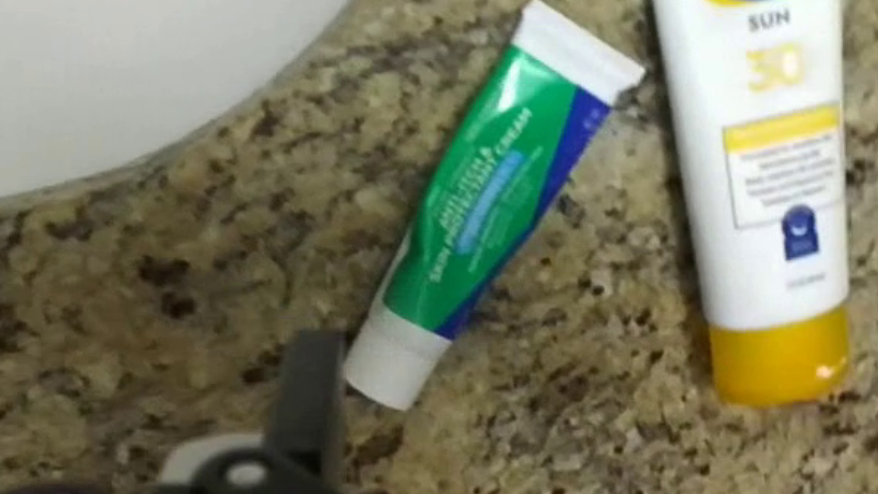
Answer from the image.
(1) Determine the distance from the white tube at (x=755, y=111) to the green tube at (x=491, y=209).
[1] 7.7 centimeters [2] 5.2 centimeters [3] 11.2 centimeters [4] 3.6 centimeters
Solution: 1
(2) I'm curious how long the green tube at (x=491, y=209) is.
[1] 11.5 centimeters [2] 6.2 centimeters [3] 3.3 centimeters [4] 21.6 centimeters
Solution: 1
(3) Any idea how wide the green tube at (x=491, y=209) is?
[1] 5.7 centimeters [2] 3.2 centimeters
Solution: 2
